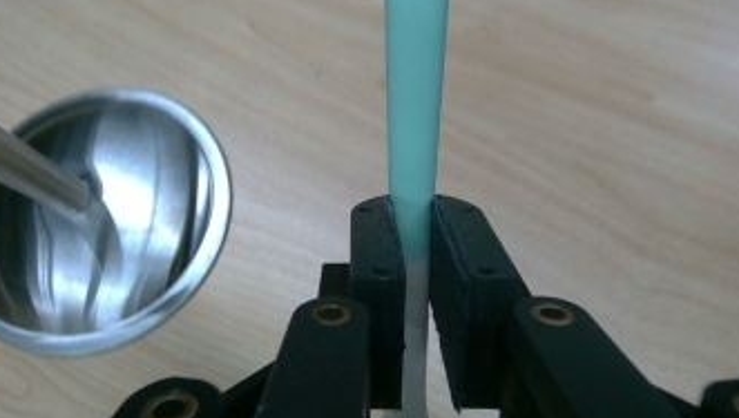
Q: How far is the slim utensil at pixel (416, 72) from me, looking through this camera? (Unit: centimeters) Leave out the unit.
A: 8.6
Q: Depth of the surface at (389, 291) from the viewer? (Unit: centimeters) Leave out the unit.
A: 7.6
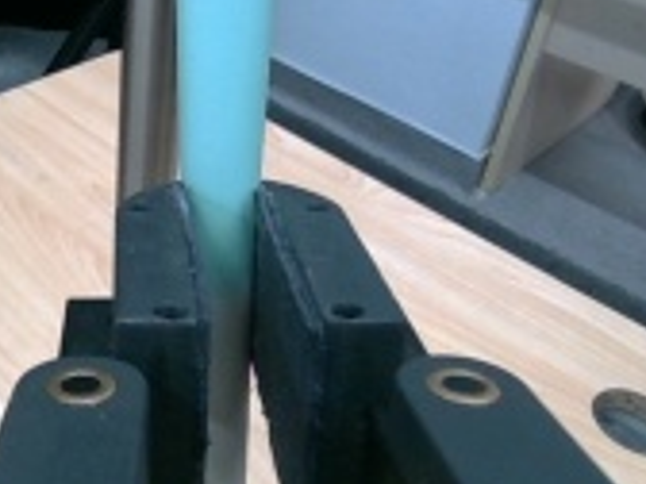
Q: How far is the surface at (90, 147) from me, looking through this camera? (Unit: centimeters) Leave out the unit.
A: 67.6
Q: Depth of the surface at (105, 290) from the viewer? (Unit: centimeters) Leave out the unit.
A: 54.9
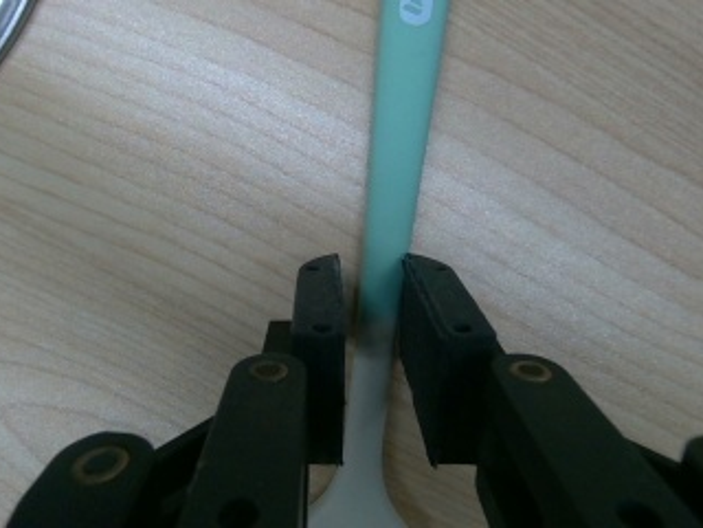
Q: How far is the surface at (332, 53) from me, looking through this camera? (Unit: centimeters) Leave out the unit.
A: 11.0
Q: Depth of the teal-handled utensil at pixel (398, 155) from the viewer? (Unit: centimeters) Leave out the unit.
A: 10.7
